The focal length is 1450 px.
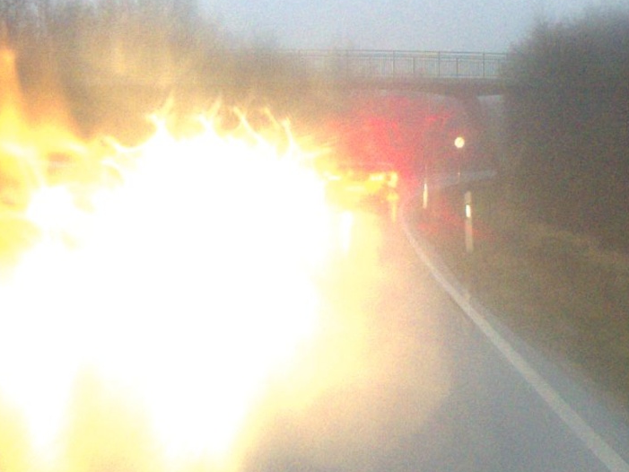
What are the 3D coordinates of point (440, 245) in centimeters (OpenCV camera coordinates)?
(226, 16, 2602)

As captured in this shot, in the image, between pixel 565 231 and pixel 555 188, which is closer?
pixel 565 231

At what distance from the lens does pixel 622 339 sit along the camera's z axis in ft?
42.7

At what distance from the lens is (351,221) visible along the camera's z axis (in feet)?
124

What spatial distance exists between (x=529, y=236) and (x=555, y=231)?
2.31 meters

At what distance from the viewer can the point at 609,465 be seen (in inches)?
299

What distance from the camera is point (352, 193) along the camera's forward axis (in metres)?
37.4

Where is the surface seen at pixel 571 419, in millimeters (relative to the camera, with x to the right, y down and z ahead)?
(1623, 1102, 9179)

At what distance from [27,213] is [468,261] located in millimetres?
8318

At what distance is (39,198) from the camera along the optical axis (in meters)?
27.4

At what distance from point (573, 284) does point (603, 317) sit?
273cm

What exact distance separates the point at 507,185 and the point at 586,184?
556 inches

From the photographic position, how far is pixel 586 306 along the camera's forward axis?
1564 centimetres

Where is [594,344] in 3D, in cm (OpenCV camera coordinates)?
(254, 93, 1318)

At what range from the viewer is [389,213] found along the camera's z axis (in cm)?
3756

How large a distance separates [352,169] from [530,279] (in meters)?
17.5

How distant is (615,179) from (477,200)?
14.0 m

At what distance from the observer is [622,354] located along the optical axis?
1231 cm

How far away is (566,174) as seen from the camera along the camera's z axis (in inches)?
1774
